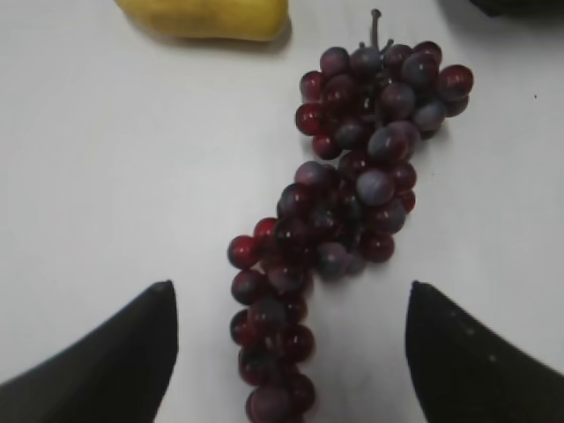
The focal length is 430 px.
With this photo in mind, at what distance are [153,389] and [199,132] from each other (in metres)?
0.21

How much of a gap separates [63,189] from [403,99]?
0.22m

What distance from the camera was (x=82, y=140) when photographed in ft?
0.95

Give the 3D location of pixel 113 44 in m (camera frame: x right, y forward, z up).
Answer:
(-0.117, 0.303, 0.106)

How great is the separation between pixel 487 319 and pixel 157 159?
0.783ft

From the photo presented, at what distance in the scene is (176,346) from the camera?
0.12 metres

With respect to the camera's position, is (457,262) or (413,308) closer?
(413,308)

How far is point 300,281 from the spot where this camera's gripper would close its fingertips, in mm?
128

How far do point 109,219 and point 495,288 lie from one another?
25.4 centimetres

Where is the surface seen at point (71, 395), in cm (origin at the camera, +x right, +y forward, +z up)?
(-3.3, 6.9, -3.1)

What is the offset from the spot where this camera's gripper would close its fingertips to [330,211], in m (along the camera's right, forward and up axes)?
(0.025, 0.129, 0.023)

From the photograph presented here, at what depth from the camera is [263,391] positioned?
23.0 centimetres

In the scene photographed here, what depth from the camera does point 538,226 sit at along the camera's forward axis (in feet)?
0.96

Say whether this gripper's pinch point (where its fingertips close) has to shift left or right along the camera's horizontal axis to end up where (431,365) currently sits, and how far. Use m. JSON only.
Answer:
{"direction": "right", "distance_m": 0.033}

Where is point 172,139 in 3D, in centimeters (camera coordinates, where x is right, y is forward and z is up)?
(-7.4, 29.3, 3.9)

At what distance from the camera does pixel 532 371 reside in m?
0.08

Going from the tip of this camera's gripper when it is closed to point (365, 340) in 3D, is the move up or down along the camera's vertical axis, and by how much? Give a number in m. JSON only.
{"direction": "down", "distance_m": 0.059}

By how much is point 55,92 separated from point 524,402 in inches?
12.39

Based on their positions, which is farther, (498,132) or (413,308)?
(498,132)

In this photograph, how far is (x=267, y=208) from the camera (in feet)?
0.94

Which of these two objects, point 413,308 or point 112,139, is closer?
point 413,308

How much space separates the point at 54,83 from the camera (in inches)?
11.70

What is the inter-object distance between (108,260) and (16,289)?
0.06 metres

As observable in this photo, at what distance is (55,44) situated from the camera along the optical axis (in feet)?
0.99

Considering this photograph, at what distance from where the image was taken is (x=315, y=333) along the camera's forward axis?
0.28 m
